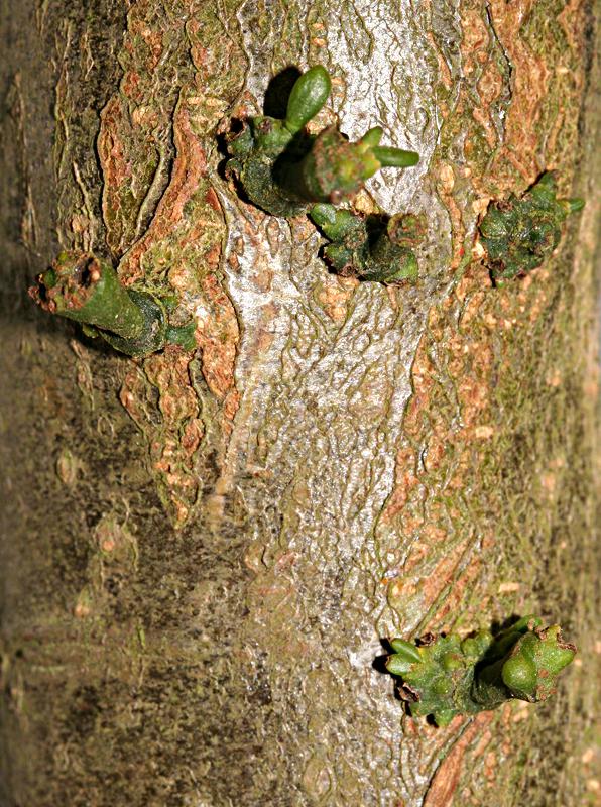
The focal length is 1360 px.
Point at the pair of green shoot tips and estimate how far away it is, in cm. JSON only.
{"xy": [479, 668], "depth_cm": 15.1}
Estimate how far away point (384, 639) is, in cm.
15.1
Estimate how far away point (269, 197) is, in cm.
14.0
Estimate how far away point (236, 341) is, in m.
0.148
